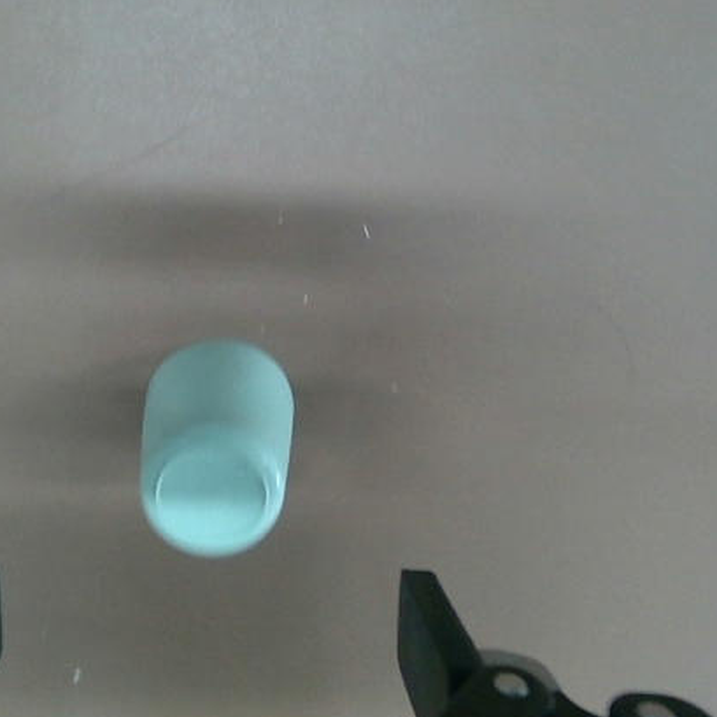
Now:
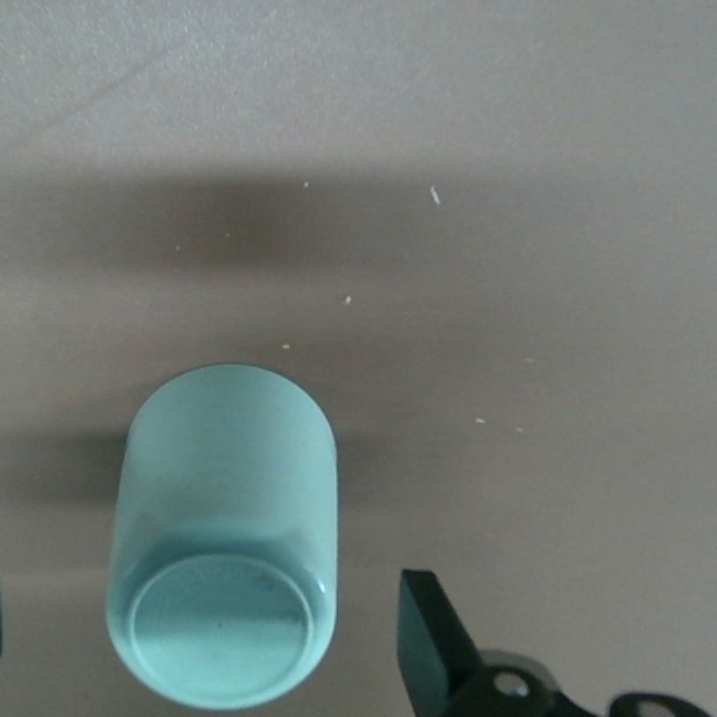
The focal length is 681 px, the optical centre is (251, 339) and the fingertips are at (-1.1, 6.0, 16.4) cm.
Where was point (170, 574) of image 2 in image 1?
[183, 461]
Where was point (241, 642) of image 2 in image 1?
[224, 504]
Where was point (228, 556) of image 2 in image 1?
[219, 449]
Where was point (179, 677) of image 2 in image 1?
[185, 527]
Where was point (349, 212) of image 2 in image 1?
[329, 235]
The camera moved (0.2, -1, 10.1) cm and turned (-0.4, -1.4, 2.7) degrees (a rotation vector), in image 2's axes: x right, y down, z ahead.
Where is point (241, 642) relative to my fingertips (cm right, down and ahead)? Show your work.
Match in image 1: (224, 504)
Lens distortion: small
Corrected for the turn = (224, 504) rotated by (0.4, 1.4, -2.7) degrees = (248, 500)
Shift in y = 500 - 642 = -142 px
Pixels from centre = 500 - 339 = 161 px
Depth = (focal length * move down - pixels from centre * move ahead) / shift = (681 * (-1) - 161 * 10.1) / (-142) = (-681 - 1626.1) / (-142) = -2307.1 / (-142) = 16.2 cm
Right of the camera = (x - centre x) * depth / focal length = (241 - 251) * 16.2 / 681 = -0.2 cm
Down from the camera = (y - centre y) * depth / focal length = (642 - 339) * 16.2 / 681 = 7.2 cm
From the fingertips = (right, down, depth) - fingertips = (-0.2, 7.2, 16.2) - (-1.1, 6.0, 16.4) = (0.9, 1.2, -0.2) cm
Between the fingers? maybe
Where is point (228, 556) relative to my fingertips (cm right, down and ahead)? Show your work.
Match in image 1: (219, 449)
Lens distortion: small
Corrected for the turn = (219, 449) rotated by (0.4, 1.4, -2.7) degrees = (241, 445)
Shift in y = 445 - 556 = -111 px
Pixels from centre = 445 - 339 = 106 px
Depth = (focal length * move down - pixels from centre * move ahead) / shift = (681 * (-1) - 106 * 10.1) / (-111) = (-681 - 1070.6) / (-111) = -1751.6 / (-111) = 15.8 cm
Right of the camera = (x - centre x) * depth / focal length = (228 - 251) * 15.8 / 681 = -0.5 cm
Down from the camera = (y - centre y) * depth / focal length = (556 - 339) * 15.8 / 681 = 5.0 cm
From the fingertips = (right, down, depth) - fingertips = (-0.5, 5.0, 15.8) - (-1.1, 6.0, 16.4) = (0.6, -1.0, -0.6) cm
Between the fingers? yes
